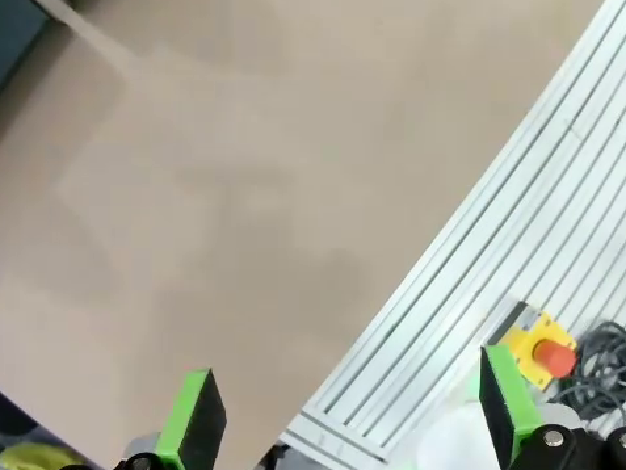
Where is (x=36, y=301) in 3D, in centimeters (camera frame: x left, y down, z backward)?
(23.5, 5.5, -35.5)

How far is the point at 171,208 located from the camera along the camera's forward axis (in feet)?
1.186

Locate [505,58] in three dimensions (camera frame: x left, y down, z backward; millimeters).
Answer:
(-170, -158, -380)

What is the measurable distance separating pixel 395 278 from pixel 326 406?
0.232 metres

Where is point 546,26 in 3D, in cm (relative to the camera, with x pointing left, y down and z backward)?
(-21.7, -19.8, -38.2)

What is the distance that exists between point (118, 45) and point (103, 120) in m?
0.062

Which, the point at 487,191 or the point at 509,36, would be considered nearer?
the point at 509,36

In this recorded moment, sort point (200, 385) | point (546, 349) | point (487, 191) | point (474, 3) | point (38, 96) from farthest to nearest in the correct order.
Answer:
point (487, 191) > point (546, 349) > point (474, 3) > point (38, 96) > point (200, 385)

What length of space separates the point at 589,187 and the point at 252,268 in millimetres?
458

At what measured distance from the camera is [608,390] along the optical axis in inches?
21.97

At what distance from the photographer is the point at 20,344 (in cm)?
35.6

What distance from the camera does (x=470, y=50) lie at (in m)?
0.376

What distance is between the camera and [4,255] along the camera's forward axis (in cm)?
34.7

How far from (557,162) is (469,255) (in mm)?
169

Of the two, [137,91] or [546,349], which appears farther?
[546,349]

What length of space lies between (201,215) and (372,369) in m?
0.294

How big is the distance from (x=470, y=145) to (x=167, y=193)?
25.2 centimetres

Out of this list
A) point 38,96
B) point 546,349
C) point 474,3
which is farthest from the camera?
point 546,349

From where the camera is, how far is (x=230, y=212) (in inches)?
14.47

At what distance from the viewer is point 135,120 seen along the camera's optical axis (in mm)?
350

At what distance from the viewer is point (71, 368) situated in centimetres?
36.5

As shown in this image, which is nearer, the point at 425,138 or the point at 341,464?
the point at 425,138

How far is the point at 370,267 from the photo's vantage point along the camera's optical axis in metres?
0.387
